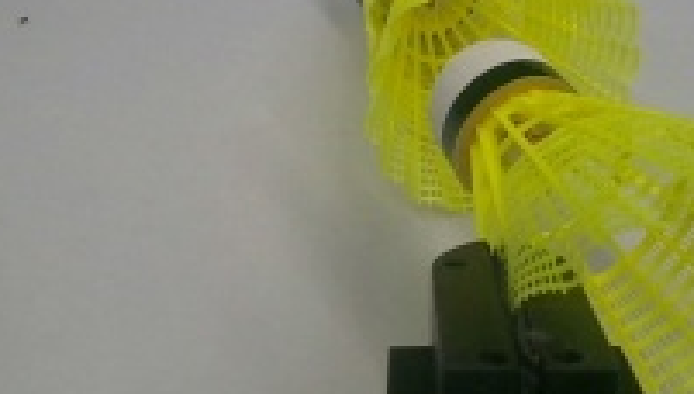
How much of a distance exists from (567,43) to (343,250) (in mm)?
78

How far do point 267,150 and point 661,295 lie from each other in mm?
106

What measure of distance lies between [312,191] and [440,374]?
0.12 metres

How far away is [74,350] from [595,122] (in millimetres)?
115

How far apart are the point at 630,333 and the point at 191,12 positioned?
0.16m

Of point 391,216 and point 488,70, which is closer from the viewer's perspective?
point 488,70

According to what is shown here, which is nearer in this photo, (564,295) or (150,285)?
(564,295)

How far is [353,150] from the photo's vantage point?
19.9cm

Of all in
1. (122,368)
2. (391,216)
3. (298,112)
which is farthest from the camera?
(298,112)

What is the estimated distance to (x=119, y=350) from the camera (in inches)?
6.36

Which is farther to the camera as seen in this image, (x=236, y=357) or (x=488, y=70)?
(x=236, y=357)

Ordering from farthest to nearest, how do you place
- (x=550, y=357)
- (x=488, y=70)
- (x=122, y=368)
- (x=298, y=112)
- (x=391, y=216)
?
(x=298, y=112) > (x=391, y=216) > (x=122, y=368) > (x=488, y=70) > (x=550, y=357)

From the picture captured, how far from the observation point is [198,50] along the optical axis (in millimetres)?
227

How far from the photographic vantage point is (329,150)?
7.86 inches

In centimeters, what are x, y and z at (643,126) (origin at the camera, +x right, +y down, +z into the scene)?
(4.5, -1.1, 11.0)

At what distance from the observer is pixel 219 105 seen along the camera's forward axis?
0.692 ft

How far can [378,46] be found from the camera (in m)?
0.19

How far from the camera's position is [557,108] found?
0.12 m

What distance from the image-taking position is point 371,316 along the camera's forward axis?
16.6 cm

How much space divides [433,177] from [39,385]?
0.10 m

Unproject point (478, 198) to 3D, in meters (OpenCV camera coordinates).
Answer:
(0.021, 0.000, 0.117)

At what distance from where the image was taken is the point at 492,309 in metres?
0.09

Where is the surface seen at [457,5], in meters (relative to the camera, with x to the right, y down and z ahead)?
(0.028, -0.048, 0.189)
